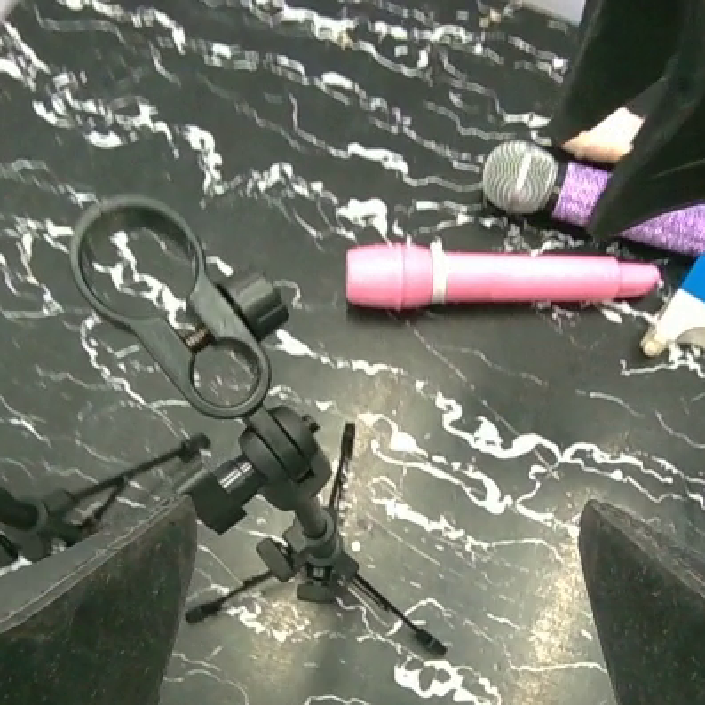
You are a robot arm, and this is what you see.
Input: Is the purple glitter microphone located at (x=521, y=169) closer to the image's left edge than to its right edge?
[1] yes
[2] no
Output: 2
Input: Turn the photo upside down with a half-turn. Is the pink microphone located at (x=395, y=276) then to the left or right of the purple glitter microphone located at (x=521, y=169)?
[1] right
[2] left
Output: 1
